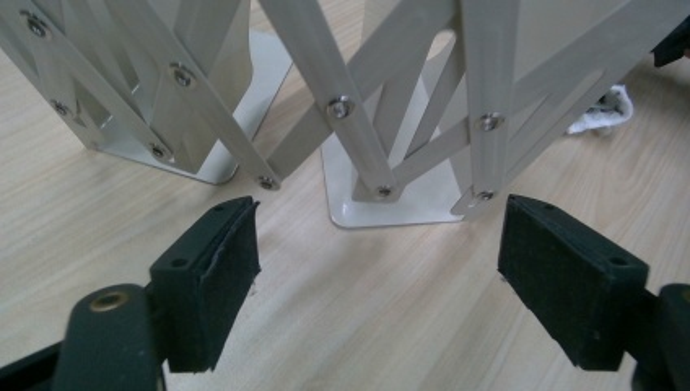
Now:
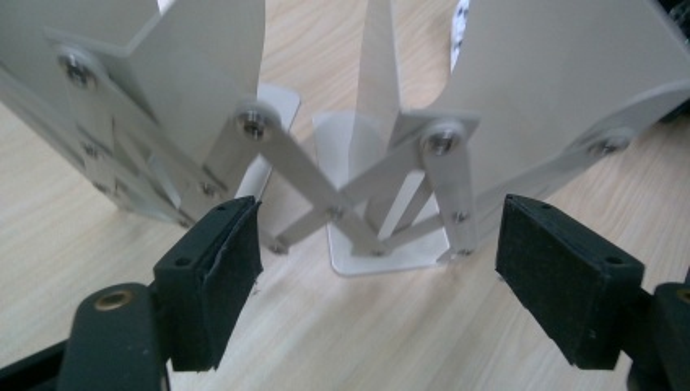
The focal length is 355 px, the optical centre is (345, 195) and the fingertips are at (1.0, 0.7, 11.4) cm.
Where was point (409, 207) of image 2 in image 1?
[430, 106]
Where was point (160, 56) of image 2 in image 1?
out of view
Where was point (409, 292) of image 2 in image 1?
[418, 249]
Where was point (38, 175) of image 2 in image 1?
out of view
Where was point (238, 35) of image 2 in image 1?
out of view
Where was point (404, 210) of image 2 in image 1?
[423, 113]
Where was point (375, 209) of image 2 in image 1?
[388, 110]
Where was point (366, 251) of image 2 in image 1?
[372, 187]
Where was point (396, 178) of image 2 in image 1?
[420, 47]
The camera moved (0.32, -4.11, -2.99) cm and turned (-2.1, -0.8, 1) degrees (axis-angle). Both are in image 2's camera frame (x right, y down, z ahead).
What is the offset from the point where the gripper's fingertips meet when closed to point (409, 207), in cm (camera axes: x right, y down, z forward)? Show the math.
In image 1: (430, 106)
Lens distortion: small
Without the rotation = (430, 106) rotated by (2.1, 0.8, -1) degrees = (434, 90)
Shift in y = 90 - 207 = -117 px
Pixels from centre = 90 - 195 = -105 px
Depth = (focal length * move down - pixels from centre * move ahead) / shift = (355 * (-4.11) - (-105) * (-2.99)) / (-117) = (-1459.05 - 313.95) / (-117) = -1773 / (-117) = 15.2 cm
Right of the camera = (x - centre x) * depth / focal length = (409 - 345) * 15.2 / 355 = 2.7 cm
Down from the camera = (y - centre y) * depth / focal length = (207 - 195) * 15.2 / 355 = 0.5 cm
Offset = (right, down, depth) - fingertips = (2.7, 0.5, 15.2) - (1.0, 0.7, 11.4) = (1.7, -0.2, 3.8) cm
If I closed now, would that point be between the fingertips? no
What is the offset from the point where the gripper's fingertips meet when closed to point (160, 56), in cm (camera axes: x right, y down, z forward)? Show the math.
In image 1: out of view, so can't triangulate
Depth ≈ 11.6 cm
Right of the camera = (x - centre x) * depth / focal length = (160 - 345) * 11.6 / 355 = -6.0 cm
Down from the camera = (y - centre y) * depth / focal length = (56 - 195) * 11.6 / 355 = -4.5 cm
Offset = (right, down, depth) - fingertips = (-6.0, -4.5, 11.6) - (1.0, 0.7, 11.4) = (-7.0, -5.2, 0.2) cm
If I closed now, would that point be between the fingertips? no
